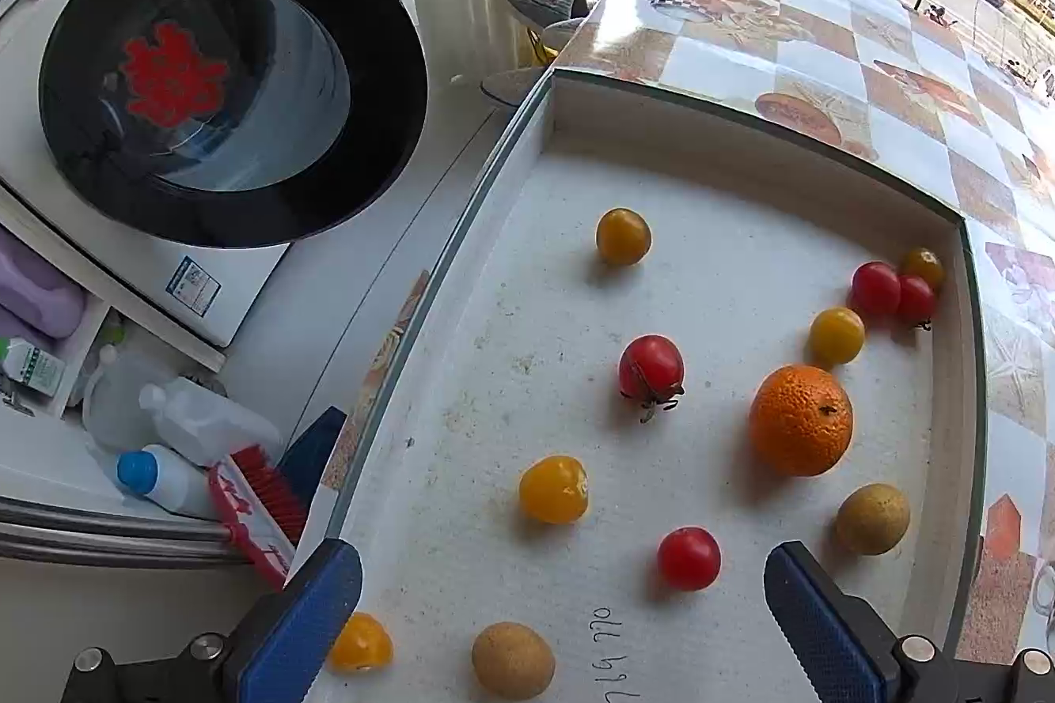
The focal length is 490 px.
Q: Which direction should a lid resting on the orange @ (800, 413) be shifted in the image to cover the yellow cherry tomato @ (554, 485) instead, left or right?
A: Left.
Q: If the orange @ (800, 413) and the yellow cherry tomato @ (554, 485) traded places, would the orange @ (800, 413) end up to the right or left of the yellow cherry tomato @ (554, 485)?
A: Left.
